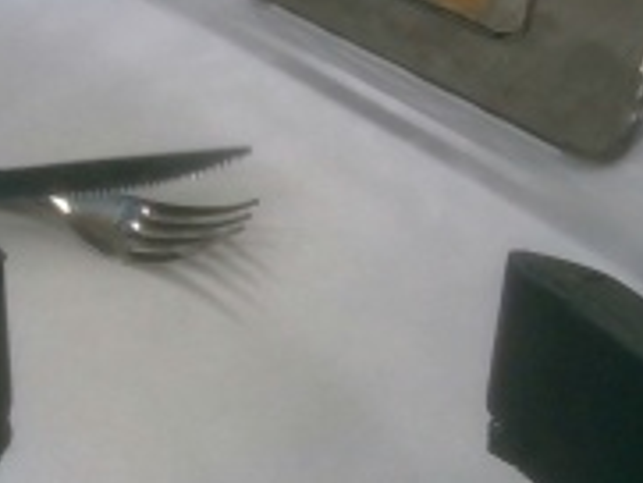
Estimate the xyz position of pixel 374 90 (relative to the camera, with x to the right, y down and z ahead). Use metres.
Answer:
(0.017, -0.051, 0.269)

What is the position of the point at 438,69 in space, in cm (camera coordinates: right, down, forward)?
(3.6, -5.5, 26.0)

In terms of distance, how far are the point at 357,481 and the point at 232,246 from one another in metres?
0.078

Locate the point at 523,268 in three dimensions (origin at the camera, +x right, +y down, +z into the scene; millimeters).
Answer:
(24, 3, 100)

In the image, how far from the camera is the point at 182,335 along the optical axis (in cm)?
21.3

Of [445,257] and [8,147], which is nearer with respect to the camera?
[445,257]

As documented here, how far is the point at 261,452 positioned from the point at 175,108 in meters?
0.129

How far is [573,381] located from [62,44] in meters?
0.254

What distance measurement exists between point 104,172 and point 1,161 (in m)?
0.051

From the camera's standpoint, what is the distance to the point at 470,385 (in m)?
0.205

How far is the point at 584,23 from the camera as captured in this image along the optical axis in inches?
8.34

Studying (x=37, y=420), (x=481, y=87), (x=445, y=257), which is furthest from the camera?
(x=481, y=87)

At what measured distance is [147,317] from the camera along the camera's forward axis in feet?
0.710

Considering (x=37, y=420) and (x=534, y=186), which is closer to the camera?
(x=37, y=420)

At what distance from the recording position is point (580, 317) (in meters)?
0.090

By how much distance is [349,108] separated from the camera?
0.866 feet

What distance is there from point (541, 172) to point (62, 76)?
6.68 inches

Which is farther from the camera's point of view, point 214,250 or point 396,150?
point 396,150

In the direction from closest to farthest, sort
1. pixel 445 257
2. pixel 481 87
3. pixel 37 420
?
pixel 37 420, pixel 445 257, pixel 481 87

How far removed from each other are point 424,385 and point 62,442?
0.095 metres

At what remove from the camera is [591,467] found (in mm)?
89

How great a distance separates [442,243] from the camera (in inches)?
9.08

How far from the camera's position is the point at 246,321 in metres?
0.216
